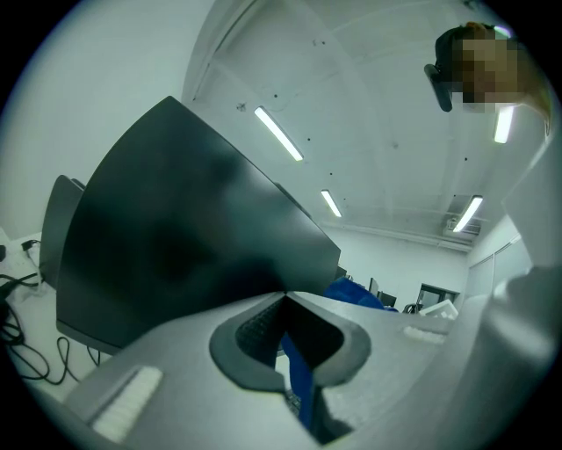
**Question:** Work out how far the spot at [389, 201] is from the camera's viewpoint. Give it in meters. Answer in a sentence.
**Answer:** The spot at [389, 201] is at a depth of 2.76 m.

**Question:** Say the depth of the spot at [199, 206]. Give it in meters. Answer in a sentence.
**Answer:** The spot at [199, 206] sits 0.14 m from the camera.

**Question:** which one closer to camera, the spot at [219, 119] or the spot at [202, 209]? Answer in a sentence.
**Answer:** In this photo, of the spot at [219, 119] and the spot at [202, 209], the one closer to the camera is the spot at [202, 209].

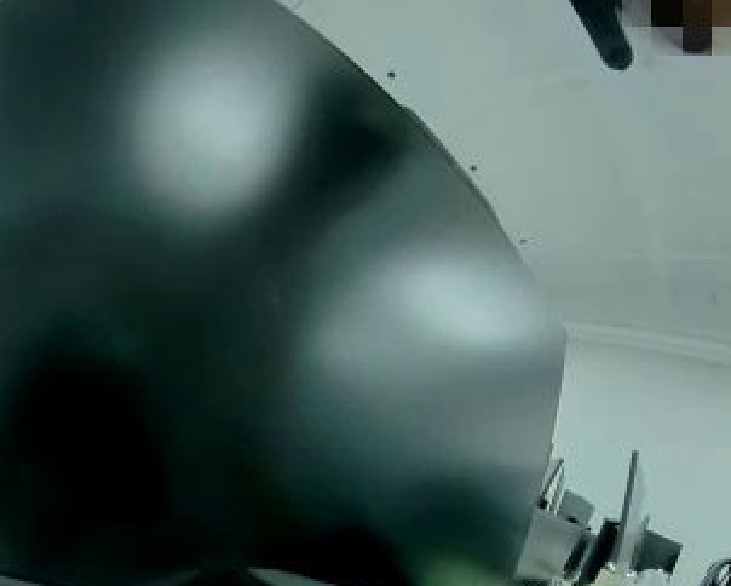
**Question:** Work out how far the spot at [509, 236] is from the camera's viewpoint. Give it in meters. Answer in a sentence.
**Answer:** The spot at [509, 236] is at a depth of 3.81 m.

**Question:** Say the depth of the spot at [468, 115]. Give it in meters. Answer in a sentence.
**Answer:** The spot at [468, 115] sits 2.87 m from the camera.

**Question:** which one closer to camera, the spot at [494, 148] or the spot at [415, 141]? Answer in a sentence.
**Answer:** In this photo, of the spot at [494, 148] and the spot at [415, 141], the one closer to the camera is the spot at [415, 141].

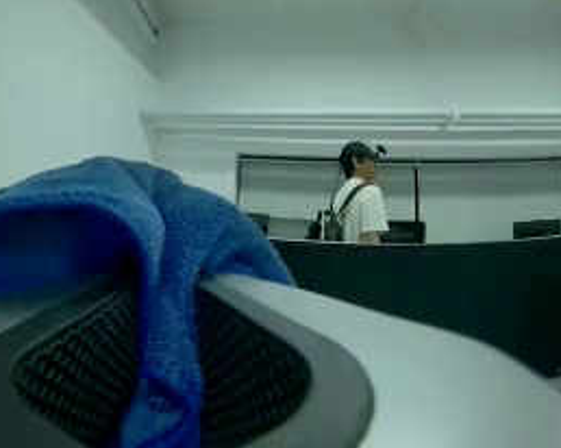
**Question:** Work out how far the spot at [203, 66] is from the camera's viewpoint. Give it in meters. Answer in a sentence.
**Answer:** The spot at [203, 66] is at a depth of 2.97 m.

**Question:** Say the depth of the spot at [427, 172]. Give it in meters. Answer in a sentence.
**Answer:** The spot at [427, 172] sits 3.22 m from the camera.

**Question:** which one closer to camera, the spot at [107, 79] or the spot at [246, 25]? Answer in a sentence.
**Answer:** In this photo, of the spot at [107, 79] and the spot at [246, 25], the one closer to the camera is the spot at [107, 79].

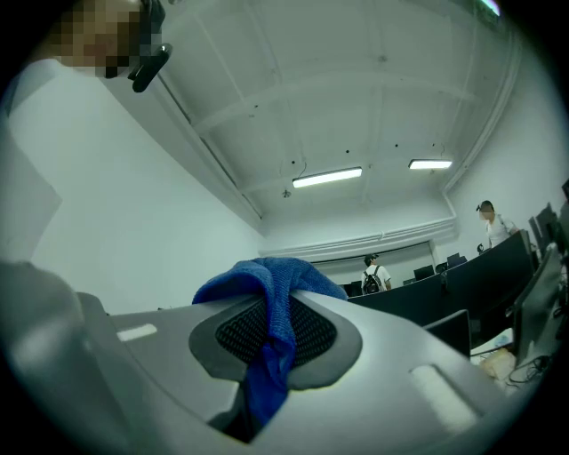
**Question:** Work out how far the spot at [335, 212] is from the camera's viewpoint. Give it in meters. Answer in a sentence.
**Answer:** The spot at [335, 212] is at a depth of 3.19 m.

**Question:** Say the depth of the spot at [182, 286]. Give it in meters. Answer in a sentence.
**Answer:** The spot at [182, 286] sits 1.09 m from the camera.

**Question:** which one closer to camera, the spot at [342, 139] or the spot at [238, 166]? Answer in a sentence.
**Answer:** In this photo, of the spot at [342, 139] and the spot at [238, 166], the one closer to the camera is the spot at [342, 139].

